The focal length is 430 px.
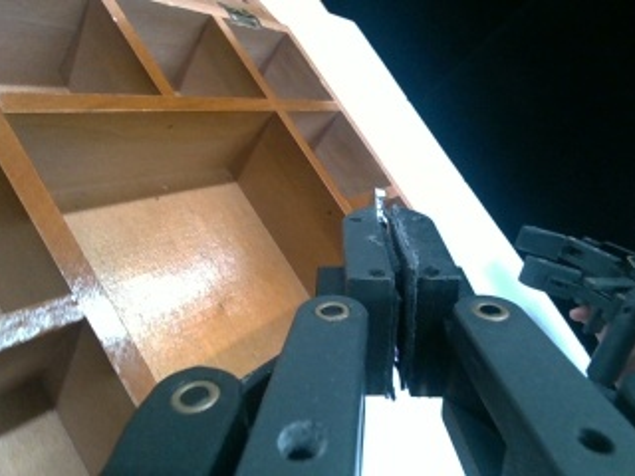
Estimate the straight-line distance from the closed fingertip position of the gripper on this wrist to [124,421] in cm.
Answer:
8.0

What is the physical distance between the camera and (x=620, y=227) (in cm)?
98.5

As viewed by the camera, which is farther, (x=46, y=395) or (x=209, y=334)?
(x=209, y=334)

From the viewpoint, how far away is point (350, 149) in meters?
0.273

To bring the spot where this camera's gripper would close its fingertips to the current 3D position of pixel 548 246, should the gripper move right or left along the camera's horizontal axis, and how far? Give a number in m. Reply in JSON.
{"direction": "right", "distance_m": 0.201}

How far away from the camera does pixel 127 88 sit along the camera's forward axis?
183 mm

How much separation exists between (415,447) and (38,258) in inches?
7.95

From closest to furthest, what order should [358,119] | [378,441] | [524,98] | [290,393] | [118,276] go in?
[290,393] → [118,276] → [378,441] → [358,119] → [524,98]

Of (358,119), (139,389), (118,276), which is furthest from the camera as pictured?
(358,119)

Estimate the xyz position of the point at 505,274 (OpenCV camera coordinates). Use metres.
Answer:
(0.194, 0.038, 0.434)

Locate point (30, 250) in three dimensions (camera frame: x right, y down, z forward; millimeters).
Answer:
(-78, 4, 121)

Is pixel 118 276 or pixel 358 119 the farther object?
pixel 358 119

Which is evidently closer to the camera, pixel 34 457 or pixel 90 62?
pixel 34 457

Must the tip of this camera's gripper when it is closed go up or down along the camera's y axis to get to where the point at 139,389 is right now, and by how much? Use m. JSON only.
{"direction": "down", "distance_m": 0.036}

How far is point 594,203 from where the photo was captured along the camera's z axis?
3.290 ft

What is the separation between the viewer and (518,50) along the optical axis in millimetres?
1014

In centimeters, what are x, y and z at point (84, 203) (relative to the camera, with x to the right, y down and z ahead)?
(-9.6, -1.4, 18.3)

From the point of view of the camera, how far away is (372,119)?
1.407ft

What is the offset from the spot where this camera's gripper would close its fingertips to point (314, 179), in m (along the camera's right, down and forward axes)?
(-0.017, -0.031, 0.107)

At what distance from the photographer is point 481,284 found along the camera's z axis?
0.389 m

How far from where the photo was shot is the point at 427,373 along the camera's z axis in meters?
0.084

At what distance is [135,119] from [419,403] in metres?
0.211

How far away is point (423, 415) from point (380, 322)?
19.6 cm

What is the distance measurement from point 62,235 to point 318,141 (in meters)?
0.189

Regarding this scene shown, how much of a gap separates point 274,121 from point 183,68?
0.070 metres

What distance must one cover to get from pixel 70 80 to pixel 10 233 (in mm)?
111

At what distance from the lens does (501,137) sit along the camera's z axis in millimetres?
1085
